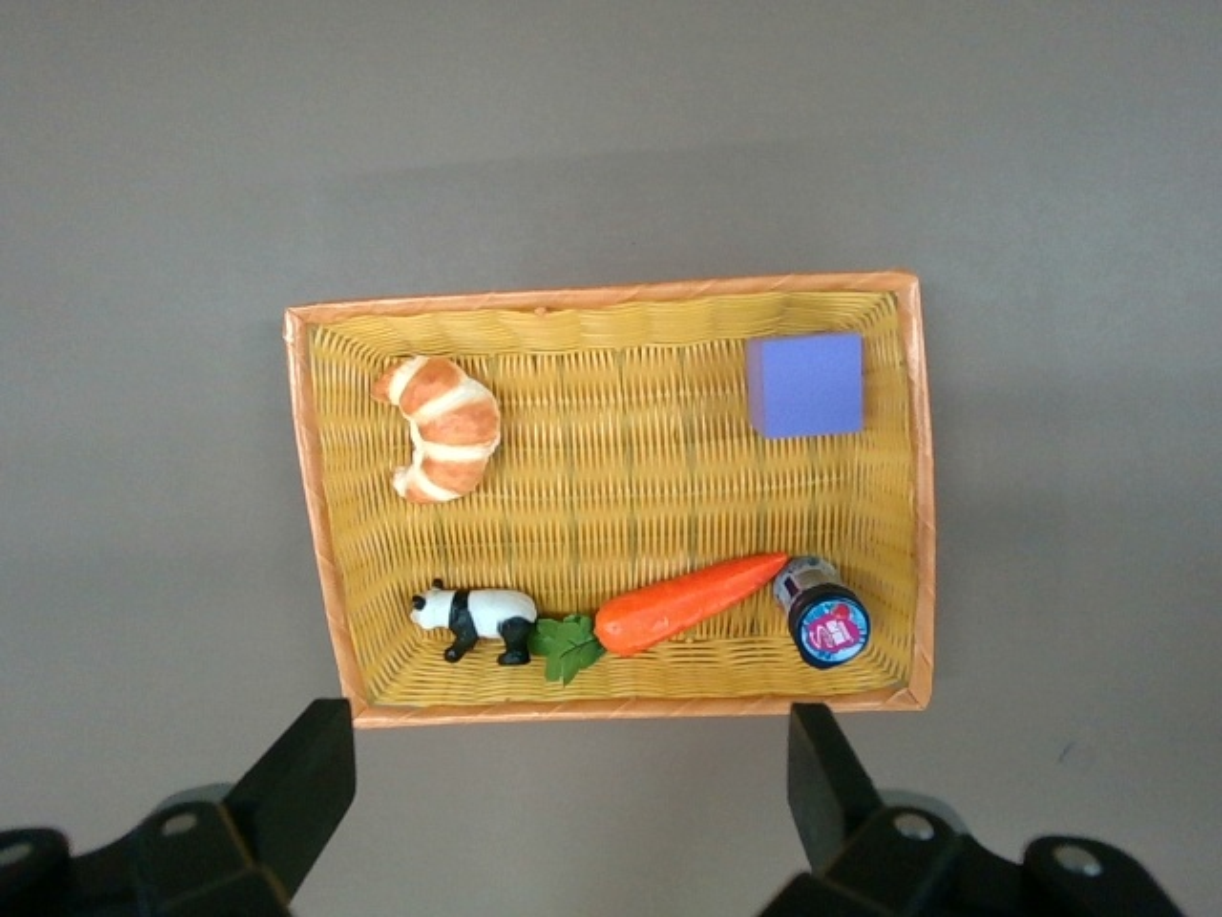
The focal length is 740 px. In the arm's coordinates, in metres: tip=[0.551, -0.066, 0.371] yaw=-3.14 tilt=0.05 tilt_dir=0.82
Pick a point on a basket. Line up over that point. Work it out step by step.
Basket: pixel (631, 478)
Going straight down, the gripper lands at: (620, 490)
Offset right in the image ≈ 0.008 m
Offset up in the image ≈ 0.008 m
Image right, in the arm's axes = (cos(yaw), sin(yaw)) = (cos(-3.14), sin(-3.14)) = (-1.000, -0.002)
Image up, in the arm's axes = (-sin(yaw), cos(yaw)) = (0.002, -1.000)
Move = offset right × image right + offset up × image up = 0.008 × (-1.000, -0.002) + 0.008 × (0.002, -1.000) = (-0.008, -0.008) m
Target = tip + move = (0.551, -0.066) + (-0.008, -0.008) = (0.543, -0.074) m
Distance to move = √((-0.008)² + (-0.008)²) = 0.011 m
Lined up before moving (within 0.02 m)? 0.011 < 0.02, so yes
